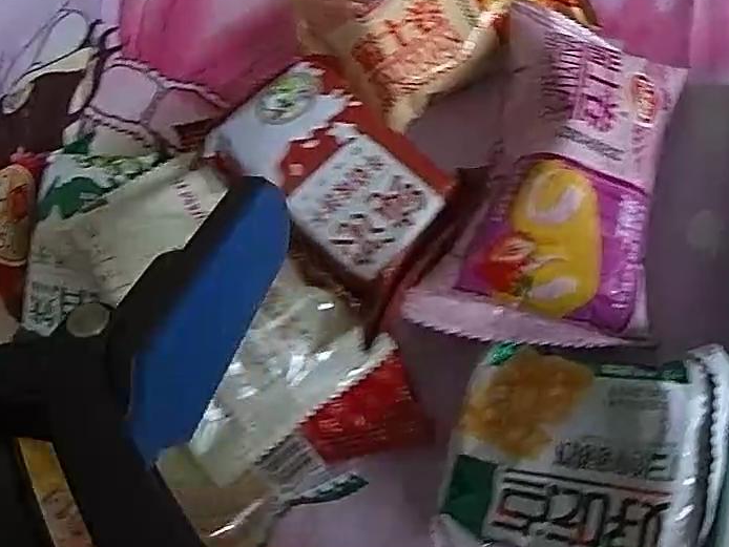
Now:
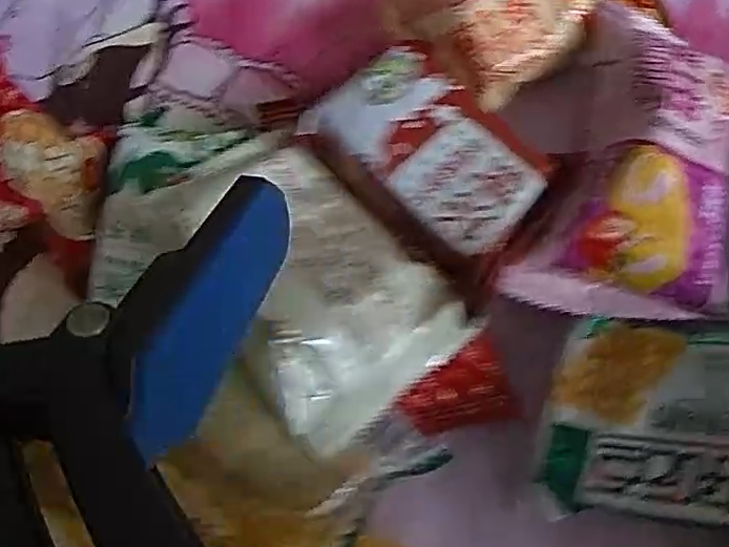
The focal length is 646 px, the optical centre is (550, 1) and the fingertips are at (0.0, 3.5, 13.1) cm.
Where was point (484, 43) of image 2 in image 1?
[393, 55]
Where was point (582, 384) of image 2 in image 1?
[488, 414]
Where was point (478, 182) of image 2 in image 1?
[378, 202]
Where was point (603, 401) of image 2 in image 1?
[509, 433]
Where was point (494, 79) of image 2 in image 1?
[404, 92]
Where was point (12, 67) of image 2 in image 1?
out of view
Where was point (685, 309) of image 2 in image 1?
[604, 334]
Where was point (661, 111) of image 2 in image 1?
[571, 122]
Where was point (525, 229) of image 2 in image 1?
[423, 252]
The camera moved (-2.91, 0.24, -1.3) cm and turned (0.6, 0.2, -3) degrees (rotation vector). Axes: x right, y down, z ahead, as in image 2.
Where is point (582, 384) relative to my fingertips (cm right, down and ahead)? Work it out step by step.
Match in image 1: (488, 414)
Lens distortion: too large to triangulate
Depth by eye: about 14.5 cm
Right of the camera: about 0.8 cm
Down from the camera: about 9.9 cm
Offset = (right, down, depth) - fingertips = (0.8, 9.9, 14.5) - (0.0, 3.5, 13.1) = (0.8, 6.4, 1.4) cm
Between the fingers? no
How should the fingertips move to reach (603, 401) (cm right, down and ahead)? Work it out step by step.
Match in image 1: (509, 433)
Lens distortion: too large to triangulate
Depth by eye: about 13.9 cm
Right of the camera: about 1.3 cm
Down from the camera: about 10.0 cm
Offset = (right, down, depth) - fingertips = (1.3, 10.0, 13.9) - (0.0, 3.5, 13.1) = (1.3, 6.5, 0.8) cm
Between the fingers? no
